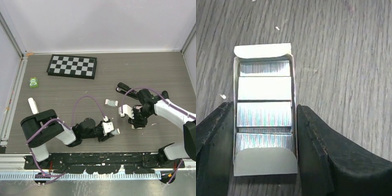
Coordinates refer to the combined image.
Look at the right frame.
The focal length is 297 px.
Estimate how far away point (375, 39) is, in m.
0.16
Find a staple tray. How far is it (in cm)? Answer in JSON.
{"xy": [264, 114], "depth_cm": 14.0}
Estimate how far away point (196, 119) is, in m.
0.16
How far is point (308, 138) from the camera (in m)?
0.10
